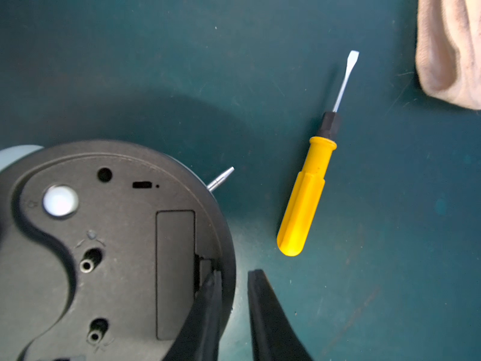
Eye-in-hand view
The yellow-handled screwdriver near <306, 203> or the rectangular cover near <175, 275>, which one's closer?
The rectangular cover

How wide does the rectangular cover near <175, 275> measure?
1.8 cm

